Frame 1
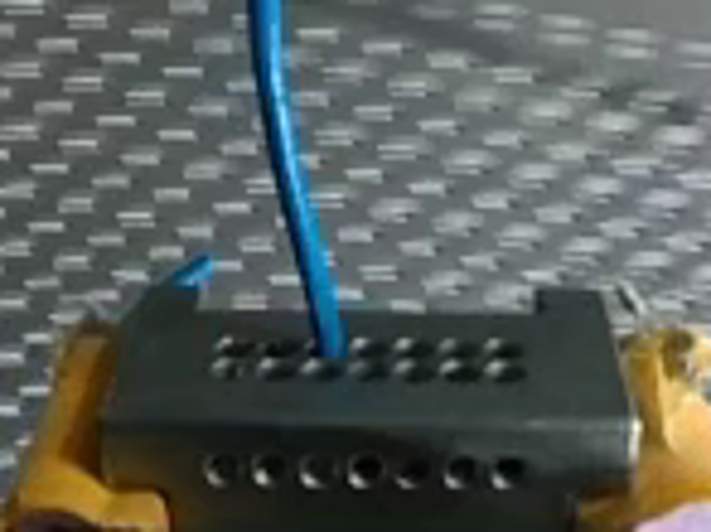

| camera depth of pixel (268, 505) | 12 cm |
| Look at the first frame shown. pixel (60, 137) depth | 46 cm |
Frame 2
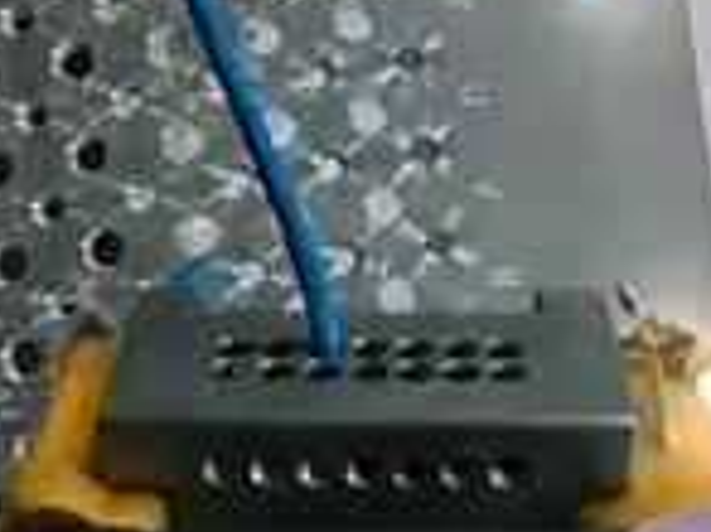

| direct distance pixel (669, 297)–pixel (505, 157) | 5 cm |
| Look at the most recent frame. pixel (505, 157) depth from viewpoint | 31 cm |
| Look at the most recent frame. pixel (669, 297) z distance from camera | 31 cm |
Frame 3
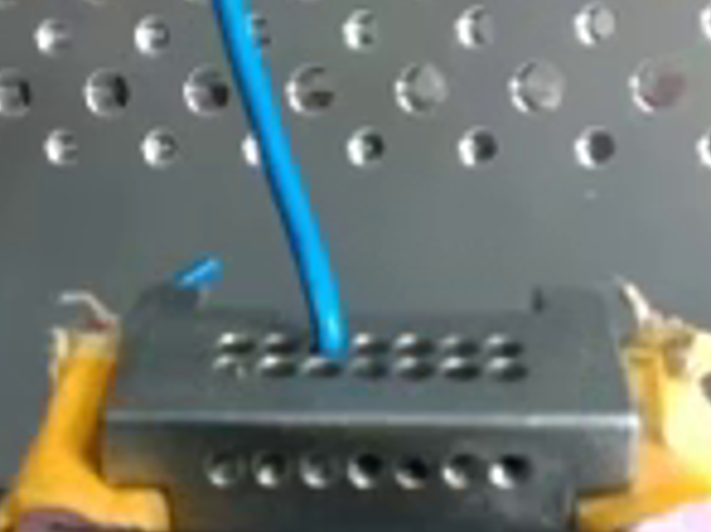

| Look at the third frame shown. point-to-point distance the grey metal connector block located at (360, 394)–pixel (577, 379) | 2 cm |
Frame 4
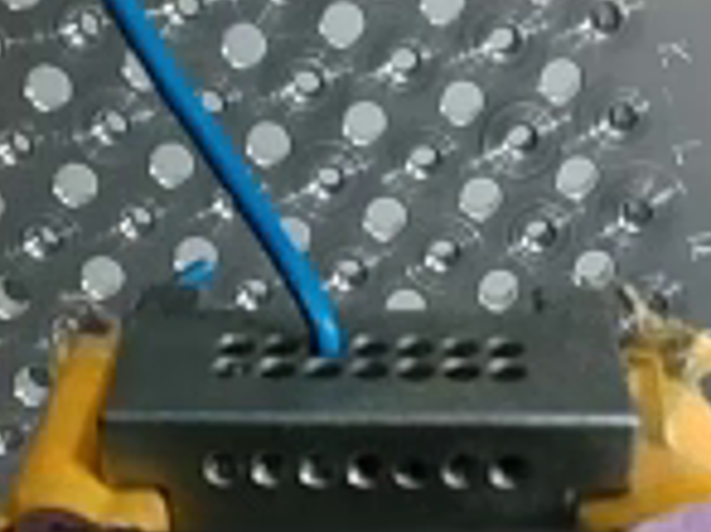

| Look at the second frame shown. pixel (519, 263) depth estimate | 31 cm |
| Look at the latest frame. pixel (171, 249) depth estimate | 30 cm |
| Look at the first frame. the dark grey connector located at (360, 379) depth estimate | 12 cm |
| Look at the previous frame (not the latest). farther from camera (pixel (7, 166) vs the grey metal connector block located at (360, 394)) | pixel (7, 166) |
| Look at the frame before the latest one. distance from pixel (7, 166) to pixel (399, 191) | 8 cm |
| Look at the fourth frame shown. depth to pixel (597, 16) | 29 cm |
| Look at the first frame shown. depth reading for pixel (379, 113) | 45 cm |
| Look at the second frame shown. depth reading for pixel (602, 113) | 31 cm |
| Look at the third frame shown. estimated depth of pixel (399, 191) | 25 cm |
